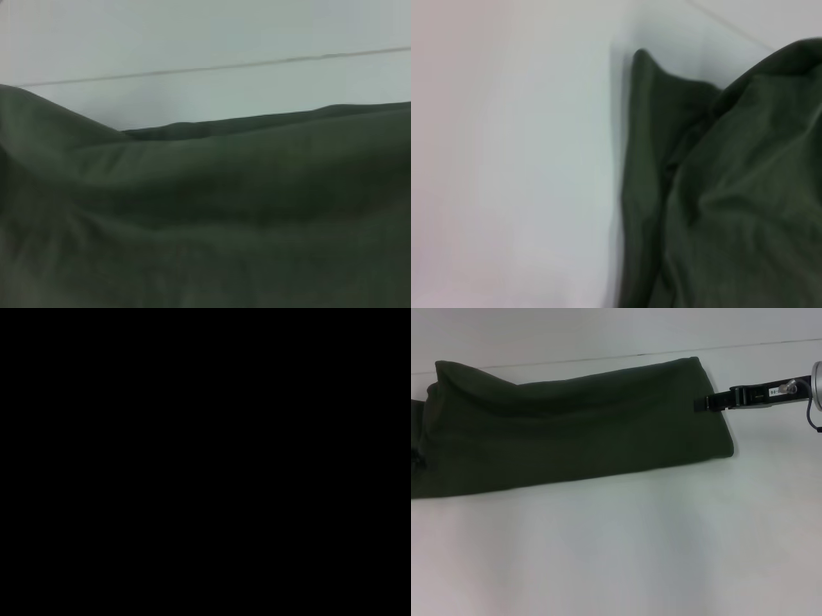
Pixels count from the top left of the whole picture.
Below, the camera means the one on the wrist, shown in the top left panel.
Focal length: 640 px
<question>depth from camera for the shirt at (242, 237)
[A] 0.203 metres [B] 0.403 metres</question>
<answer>B</answer>
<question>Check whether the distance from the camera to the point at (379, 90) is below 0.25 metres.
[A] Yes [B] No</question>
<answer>B</answer>
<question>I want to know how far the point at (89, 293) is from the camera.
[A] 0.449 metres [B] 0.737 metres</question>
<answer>A</answer>
